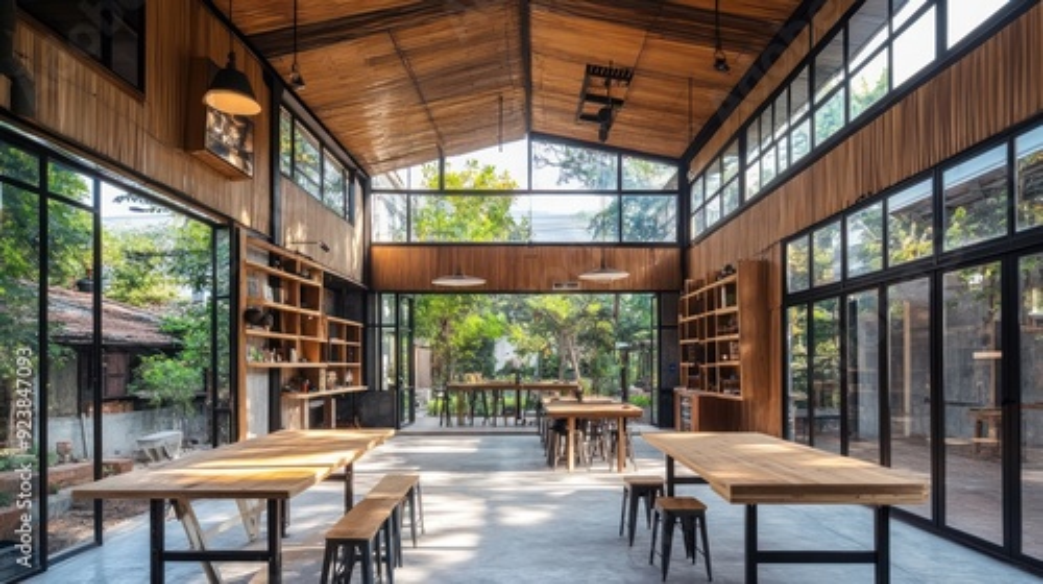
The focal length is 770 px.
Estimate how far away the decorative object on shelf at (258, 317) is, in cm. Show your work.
Opposite edges: (243, 315), (274, 319)
Actual size: about 29.9 cm
Size in pixels = sqrt((274 - 243)^2 + (319 - 315)^2) = 31 px
Depth = focal length * actual size / size in pixels = 770 * 29.9 / 31 = 742.7 cm
